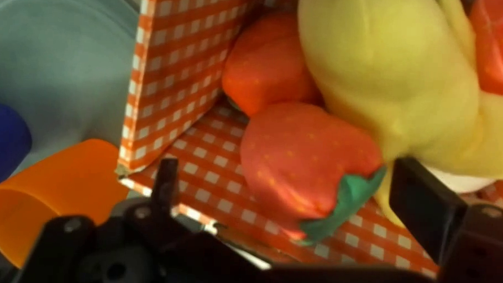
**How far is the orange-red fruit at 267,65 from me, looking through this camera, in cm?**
Maybe 17.1 centimeters.

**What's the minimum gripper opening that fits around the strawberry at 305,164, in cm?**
About 5.2 centimeters.

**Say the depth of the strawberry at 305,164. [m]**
The depth is 0.140 meters.

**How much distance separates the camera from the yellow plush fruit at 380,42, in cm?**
It's 12.6 centimeters away.

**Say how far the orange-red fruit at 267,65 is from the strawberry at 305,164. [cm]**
It comes to 5.0 centimeters.

